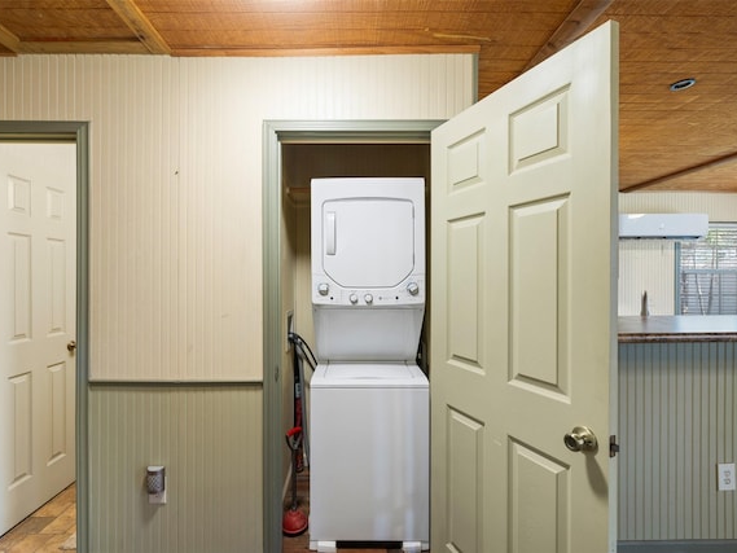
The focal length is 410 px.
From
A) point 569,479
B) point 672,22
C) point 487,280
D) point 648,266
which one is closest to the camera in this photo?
point 569,479

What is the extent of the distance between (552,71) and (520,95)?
118mm

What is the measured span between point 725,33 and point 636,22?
460mm

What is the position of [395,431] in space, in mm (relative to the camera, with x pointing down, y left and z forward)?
(714, -123, 1904)

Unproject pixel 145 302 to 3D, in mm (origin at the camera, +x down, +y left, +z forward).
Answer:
(112, 961, 1753)

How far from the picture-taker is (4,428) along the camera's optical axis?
203 cm

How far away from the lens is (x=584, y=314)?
112 cm

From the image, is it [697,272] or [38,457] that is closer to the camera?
[38,457]

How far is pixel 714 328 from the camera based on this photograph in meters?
1.97

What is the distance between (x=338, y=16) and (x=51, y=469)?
9.36 ft

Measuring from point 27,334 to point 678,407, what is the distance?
327 centimetres

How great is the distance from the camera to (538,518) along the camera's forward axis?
127cm

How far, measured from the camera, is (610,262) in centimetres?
106

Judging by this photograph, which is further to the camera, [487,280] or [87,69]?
[87,69]

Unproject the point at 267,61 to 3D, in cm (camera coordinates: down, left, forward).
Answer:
(-92, 44, 177)

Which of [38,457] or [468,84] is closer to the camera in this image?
[468,84]

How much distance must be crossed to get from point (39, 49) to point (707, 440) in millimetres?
3379

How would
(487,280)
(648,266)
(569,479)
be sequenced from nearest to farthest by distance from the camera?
(569,479) < (487,280) < (648,266)

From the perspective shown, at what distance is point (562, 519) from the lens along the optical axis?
3.95ft

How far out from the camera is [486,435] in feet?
4.76

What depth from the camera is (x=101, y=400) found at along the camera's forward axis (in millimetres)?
1748

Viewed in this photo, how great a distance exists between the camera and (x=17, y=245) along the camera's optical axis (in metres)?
2.11

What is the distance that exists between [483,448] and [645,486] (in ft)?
3.41
